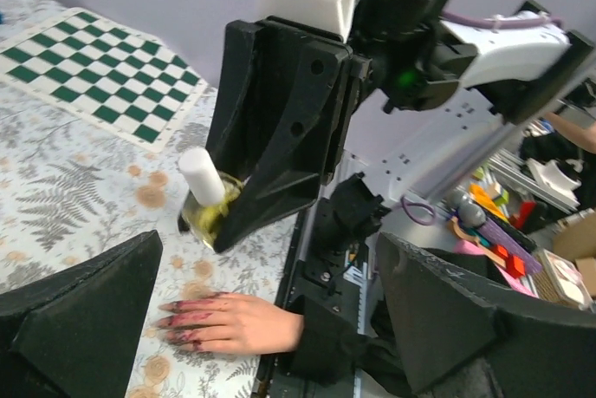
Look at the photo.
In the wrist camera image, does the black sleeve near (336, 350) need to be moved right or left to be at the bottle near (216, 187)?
Left.
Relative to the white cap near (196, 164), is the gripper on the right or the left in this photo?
Right.
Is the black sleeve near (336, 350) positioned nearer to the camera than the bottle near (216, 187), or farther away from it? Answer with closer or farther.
Farther.
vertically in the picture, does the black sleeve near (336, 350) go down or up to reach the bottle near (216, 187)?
Up.
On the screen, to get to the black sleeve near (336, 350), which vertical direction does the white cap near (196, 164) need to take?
Down.
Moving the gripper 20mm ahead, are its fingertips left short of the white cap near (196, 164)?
Yes.
